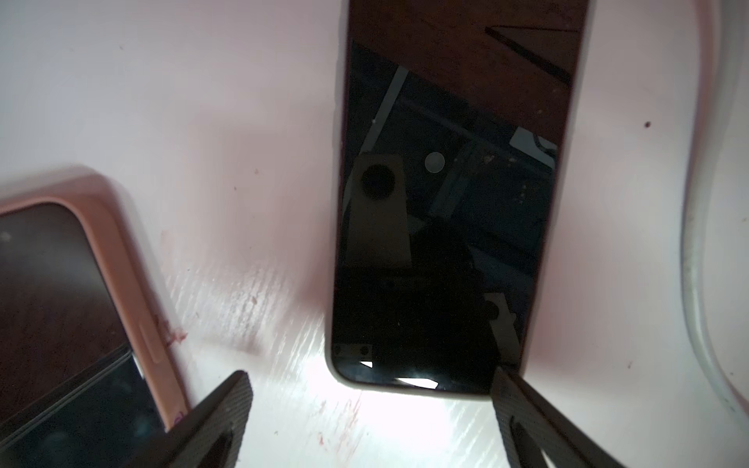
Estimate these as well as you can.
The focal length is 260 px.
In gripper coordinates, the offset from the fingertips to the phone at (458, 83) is 3.0 cm right, 9.0 cm up and 3.9 cm forward.
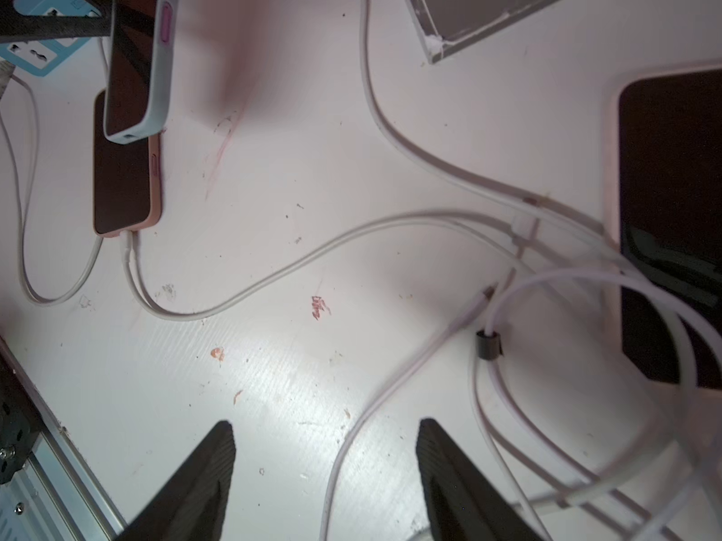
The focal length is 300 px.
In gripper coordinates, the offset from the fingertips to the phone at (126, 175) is 18.8 cm left, 3.0 cm up and 23.1 cm forward.
